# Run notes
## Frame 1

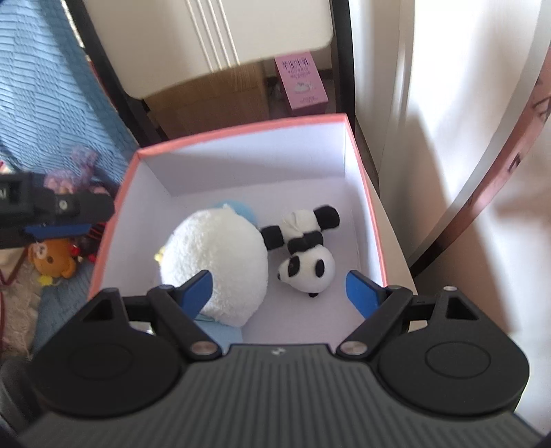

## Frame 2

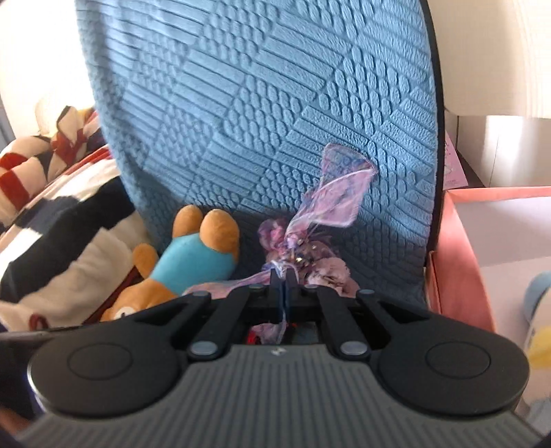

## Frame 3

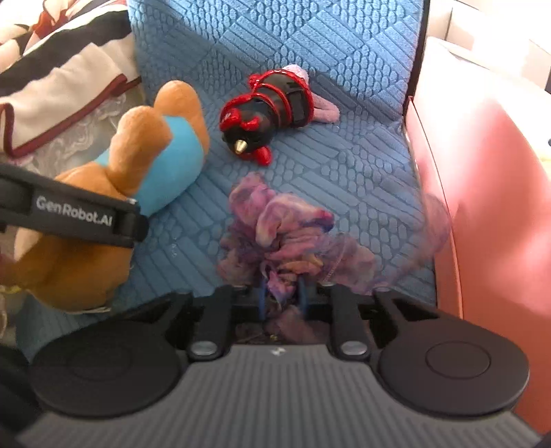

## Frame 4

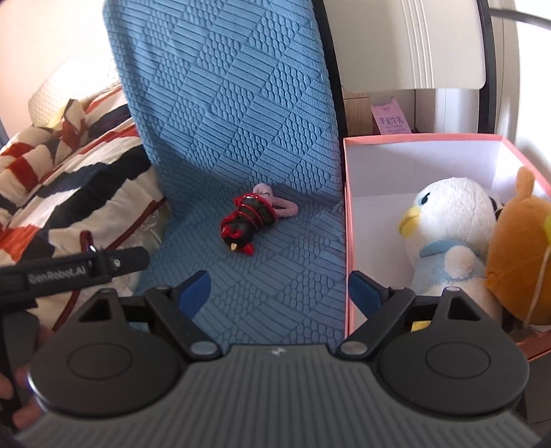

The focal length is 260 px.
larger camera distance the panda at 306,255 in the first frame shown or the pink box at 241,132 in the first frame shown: pink box
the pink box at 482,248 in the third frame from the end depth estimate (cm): 20.7
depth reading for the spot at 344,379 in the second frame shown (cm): 4.7
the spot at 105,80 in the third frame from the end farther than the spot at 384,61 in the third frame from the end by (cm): 5.7
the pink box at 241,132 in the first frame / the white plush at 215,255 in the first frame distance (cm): 16.4
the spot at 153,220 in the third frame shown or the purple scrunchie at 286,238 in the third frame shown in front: purple scrunchie at 286,238 in the third frame shown
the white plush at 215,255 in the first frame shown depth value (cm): 20.9
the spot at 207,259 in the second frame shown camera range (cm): 24.0
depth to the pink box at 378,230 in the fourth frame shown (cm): 36.2
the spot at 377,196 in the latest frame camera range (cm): 41.3
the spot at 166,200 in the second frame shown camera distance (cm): 27.4
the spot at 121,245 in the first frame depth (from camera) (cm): 27.6
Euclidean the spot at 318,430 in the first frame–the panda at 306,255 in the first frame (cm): 22.4
